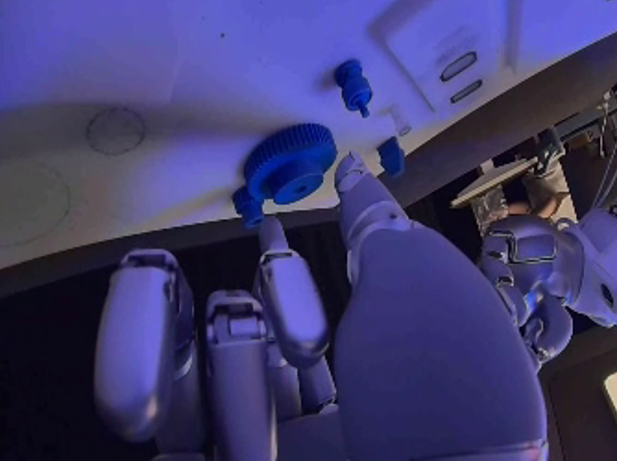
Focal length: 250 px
Question: What is the distance between the camera and the blue gear at (290,165)? No need to be exact.
Answer: ~137 millimeters

Question: How wide is the blue gear at (290,165), so I know how far to open the claw? No need to be exact.
Answer: ~55 millimeters

